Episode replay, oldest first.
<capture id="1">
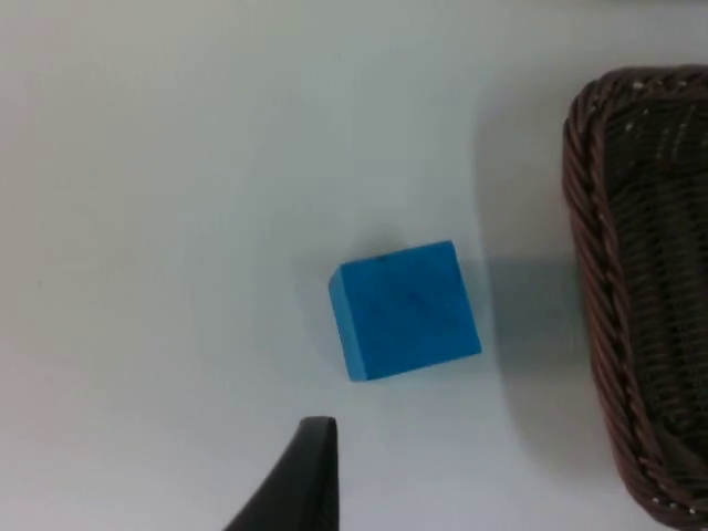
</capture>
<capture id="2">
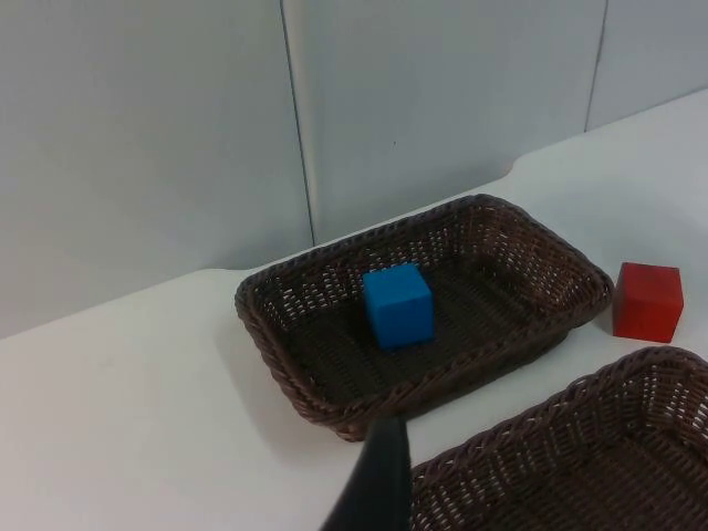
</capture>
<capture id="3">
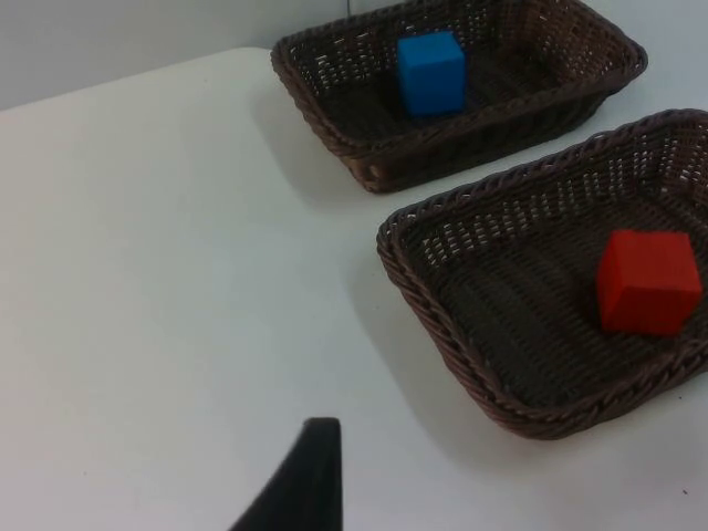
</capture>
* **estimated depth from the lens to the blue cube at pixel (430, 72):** 23 in
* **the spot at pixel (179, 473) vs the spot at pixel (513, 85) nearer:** The spot at pixel (179, 473)
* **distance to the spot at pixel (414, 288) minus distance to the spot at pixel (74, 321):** -3 in
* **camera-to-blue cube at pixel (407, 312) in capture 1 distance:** 11 in
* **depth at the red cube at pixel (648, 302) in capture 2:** 23 in
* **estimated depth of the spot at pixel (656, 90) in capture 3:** 26 in
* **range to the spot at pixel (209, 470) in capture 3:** 17 in
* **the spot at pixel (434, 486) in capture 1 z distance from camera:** 12 in
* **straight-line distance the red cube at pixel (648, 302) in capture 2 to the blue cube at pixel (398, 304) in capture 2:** 9 in
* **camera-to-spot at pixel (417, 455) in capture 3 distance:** 17 in
